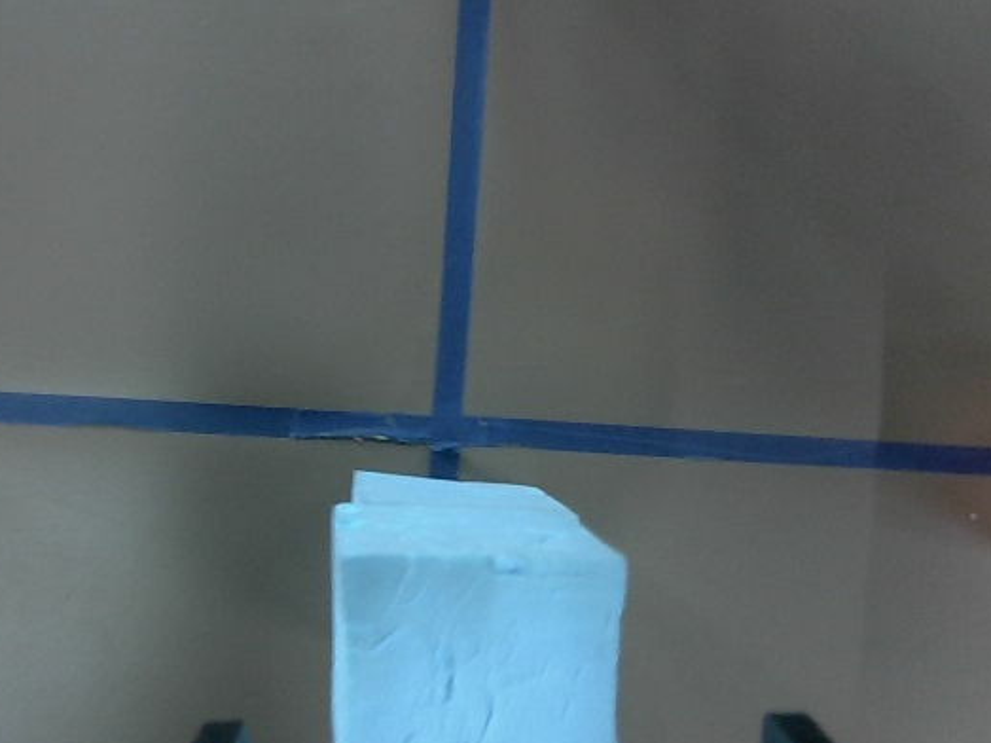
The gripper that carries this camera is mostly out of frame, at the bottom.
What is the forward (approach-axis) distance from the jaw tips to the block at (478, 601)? It's 1.5 cm.
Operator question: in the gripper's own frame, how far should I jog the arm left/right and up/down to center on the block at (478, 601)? Shift 0.3 cm left and 2.1 cm up.
